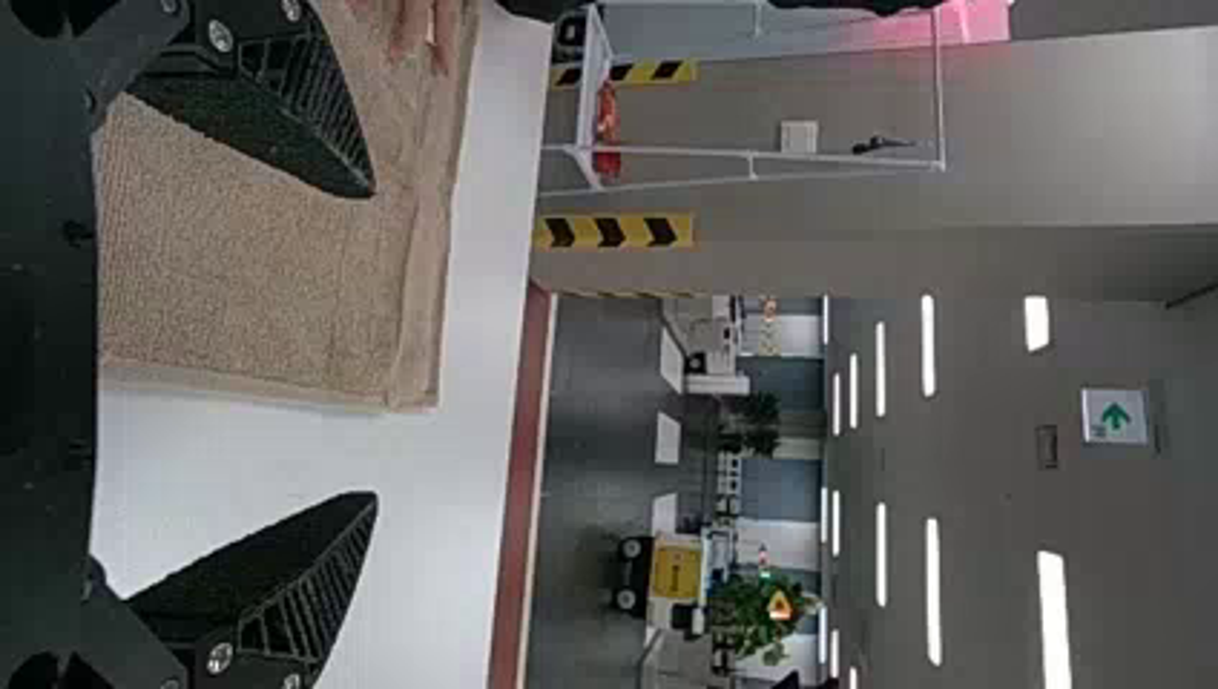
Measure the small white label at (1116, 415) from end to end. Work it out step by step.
Actual span ≈ 21.9 cm
Edges: (1116, 391), (1116, 443)
Span in pixels = 443 − 391 = 52 px
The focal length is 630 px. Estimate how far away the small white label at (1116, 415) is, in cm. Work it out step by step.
Distance = focal length × actual span ÷ span in pixels = 630 × 21.9 ÷ 52 = 265.3 cm
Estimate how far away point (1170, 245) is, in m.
2.015
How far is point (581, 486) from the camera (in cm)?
387.5
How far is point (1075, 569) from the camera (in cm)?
323.2
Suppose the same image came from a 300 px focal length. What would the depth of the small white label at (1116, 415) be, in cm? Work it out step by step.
Distance = focal length × actual span ÷ span in pixels = 300 × 21.9 ÷ 52 = 126.3 cm
